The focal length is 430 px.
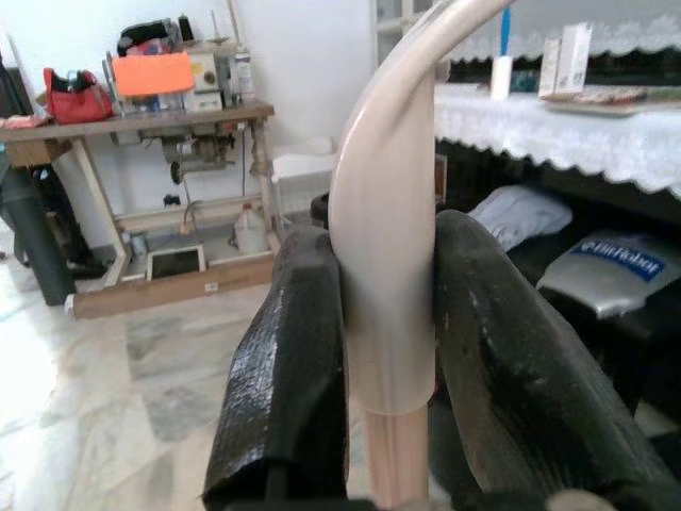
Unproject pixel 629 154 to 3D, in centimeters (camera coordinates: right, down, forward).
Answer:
(47.5, -15.5, 72.2)

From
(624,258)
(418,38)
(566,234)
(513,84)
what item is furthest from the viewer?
(513,84)

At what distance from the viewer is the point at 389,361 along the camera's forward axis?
0.092 meters

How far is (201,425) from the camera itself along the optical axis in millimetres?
1147

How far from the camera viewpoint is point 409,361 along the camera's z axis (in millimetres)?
93

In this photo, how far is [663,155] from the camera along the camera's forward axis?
67.7cm

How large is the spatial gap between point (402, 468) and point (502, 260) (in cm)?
7.2

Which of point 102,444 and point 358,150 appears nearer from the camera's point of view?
point 358,150

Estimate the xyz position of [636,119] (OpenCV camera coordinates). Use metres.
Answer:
(0.483, -0.211, 0.716)

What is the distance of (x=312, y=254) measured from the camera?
0.081 m

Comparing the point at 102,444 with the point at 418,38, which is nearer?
the point at 418,38

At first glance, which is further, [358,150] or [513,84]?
[513,84]

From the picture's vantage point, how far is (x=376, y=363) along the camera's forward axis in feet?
0.303

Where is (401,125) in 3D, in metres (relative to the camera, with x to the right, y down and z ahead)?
(0.010, -0.021, 0.073)

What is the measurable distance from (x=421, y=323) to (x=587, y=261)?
847 mm

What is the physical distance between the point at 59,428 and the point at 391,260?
143.5cm

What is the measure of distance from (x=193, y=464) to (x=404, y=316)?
1.147 m

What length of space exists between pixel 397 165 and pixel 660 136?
79.0 cm

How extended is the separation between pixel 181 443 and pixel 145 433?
0.116 meters

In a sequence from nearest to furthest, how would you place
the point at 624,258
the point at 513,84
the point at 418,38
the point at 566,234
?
the point at 418,38
the point at 624,258
the point at 566,234
the point at 513,84

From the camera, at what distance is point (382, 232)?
7.8cm

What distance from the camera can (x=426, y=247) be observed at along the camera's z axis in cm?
8.3

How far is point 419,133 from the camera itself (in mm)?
76
